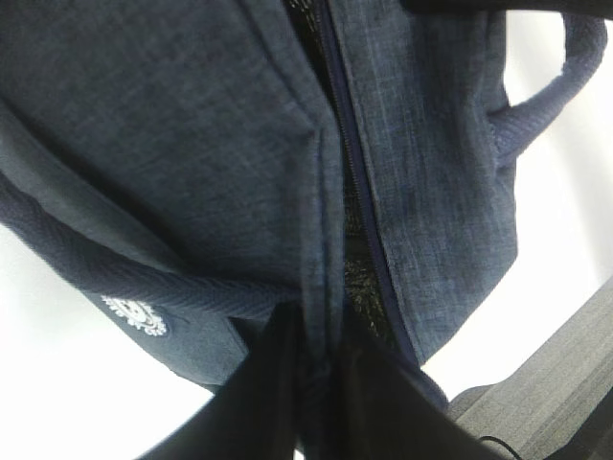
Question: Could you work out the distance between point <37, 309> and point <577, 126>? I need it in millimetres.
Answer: Looks like 451 millimetres.

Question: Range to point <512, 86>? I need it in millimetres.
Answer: It's about 393 millimetres away.

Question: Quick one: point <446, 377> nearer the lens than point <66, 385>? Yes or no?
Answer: no

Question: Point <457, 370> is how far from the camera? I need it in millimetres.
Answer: Somewhere near 383 millimetres.

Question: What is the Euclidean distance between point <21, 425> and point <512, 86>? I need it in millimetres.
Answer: Around 410 millimetres.

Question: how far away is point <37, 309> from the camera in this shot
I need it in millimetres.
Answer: I'd say 245 millimetres.

